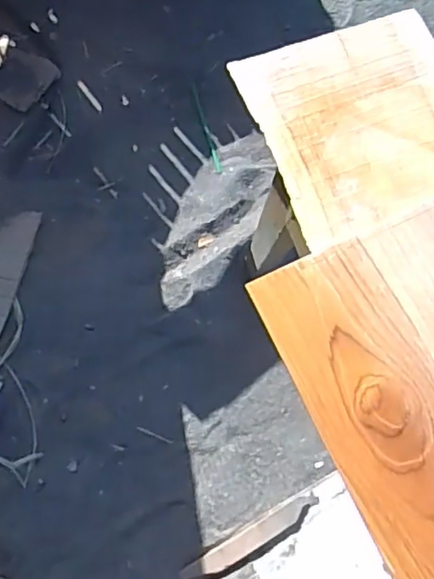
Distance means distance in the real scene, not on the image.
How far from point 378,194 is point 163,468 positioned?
57.3cm

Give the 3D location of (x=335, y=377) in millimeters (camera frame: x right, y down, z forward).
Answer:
(102, 75, 524)

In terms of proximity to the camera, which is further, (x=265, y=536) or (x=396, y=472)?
(x=265, y=536)

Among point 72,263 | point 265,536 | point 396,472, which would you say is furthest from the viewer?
point 72,263

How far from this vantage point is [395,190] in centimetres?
57.1

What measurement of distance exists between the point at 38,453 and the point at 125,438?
0.428ft

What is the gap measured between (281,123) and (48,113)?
657 millimetres

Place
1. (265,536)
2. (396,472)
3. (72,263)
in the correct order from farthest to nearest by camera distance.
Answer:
1. (72,263)
2. (265,536)
3. (396,472)

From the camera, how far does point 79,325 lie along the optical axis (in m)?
0.998

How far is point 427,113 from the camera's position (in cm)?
58.9

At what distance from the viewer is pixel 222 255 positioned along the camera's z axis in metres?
1.020

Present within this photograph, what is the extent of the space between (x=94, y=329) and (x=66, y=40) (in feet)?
1.887

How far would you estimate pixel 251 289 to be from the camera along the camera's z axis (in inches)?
21.56

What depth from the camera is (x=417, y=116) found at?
589 mm

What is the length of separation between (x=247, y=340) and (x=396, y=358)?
18.31 inches

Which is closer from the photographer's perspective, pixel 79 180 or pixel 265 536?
pixel 265 536

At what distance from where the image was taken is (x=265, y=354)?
969 millimetres

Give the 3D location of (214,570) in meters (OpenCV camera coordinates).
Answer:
(-0.003, 0.397, 0.897)

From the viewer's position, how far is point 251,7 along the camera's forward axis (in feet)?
3.883

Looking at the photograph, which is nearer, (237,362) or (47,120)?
(237,362)

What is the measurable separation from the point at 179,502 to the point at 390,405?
1.689 ft

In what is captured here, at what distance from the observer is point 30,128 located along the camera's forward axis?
3.646ft

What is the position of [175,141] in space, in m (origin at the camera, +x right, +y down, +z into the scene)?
(-0.074, -0.267, 1.082)
